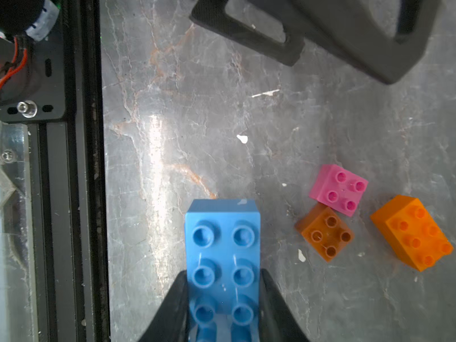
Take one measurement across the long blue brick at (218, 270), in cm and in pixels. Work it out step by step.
True span ~ 3.0 cm
Edges: (186, 270), (259, 270)
Span in the image = 259 - 186 = 73 px
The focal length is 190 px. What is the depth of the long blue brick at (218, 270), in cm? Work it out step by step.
Distance = focal length * true span / span in the image = 190 * 3.0 / 73 = 7.8 cm
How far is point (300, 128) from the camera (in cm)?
17.8
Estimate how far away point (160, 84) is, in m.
0.184
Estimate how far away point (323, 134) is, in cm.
17.7
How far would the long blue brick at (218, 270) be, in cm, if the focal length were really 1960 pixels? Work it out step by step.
Distance = focal length * true span / span in the image = 1960 * 3.0 / 73 = 80.5 cm
